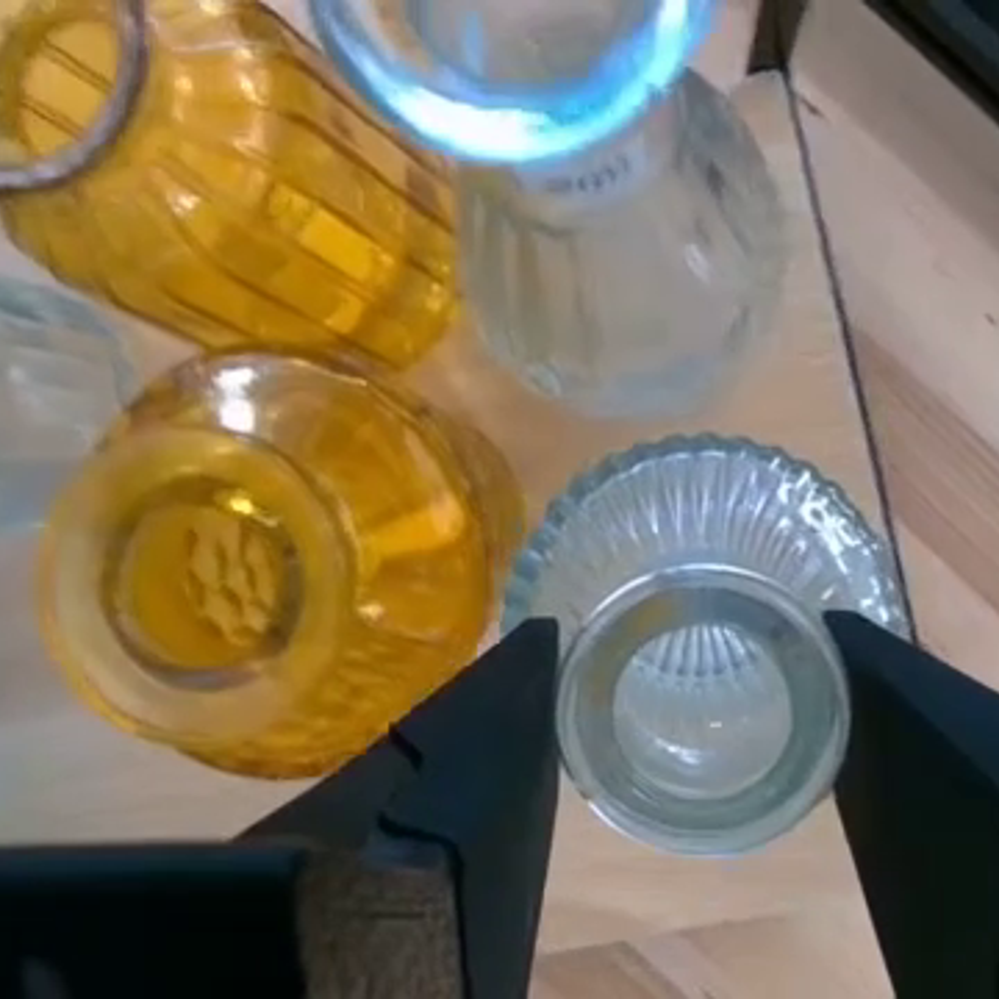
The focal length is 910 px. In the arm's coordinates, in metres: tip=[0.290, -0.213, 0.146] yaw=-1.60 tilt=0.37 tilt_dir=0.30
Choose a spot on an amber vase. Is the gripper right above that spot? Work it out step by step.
Amber vase: pixel (242, 581)
Where the gripper would land: (694, 655)
Error right in the picture ≈ -0.062 m
Error up in the picture ≈ 0.006 m
Picture right, in the arm's axes = (cos(yaw), sin(yaw)) = (cos(-1.60), sin(-1.60)) = (-0.029, -1.000)
Picture up, in the arm's axes = (-sin(yaw), cos(yaw)) = (1.000, -0.029)
Move = error right × picture right + error up × picture up = -0.062 × (-0.029, -1.000) + 0.006 × (1.000, -0.029) = (0.008, 0.062) m
Goal = tip + move = (0.290, -0.213) + (0.008, 0.062) = (0.298, -0.151) m
Distance to move = √(0.008² + 0.062²) = 0.063 m
Lined up (within 0.02 m)? 0.063 ≥ 0.02, so no
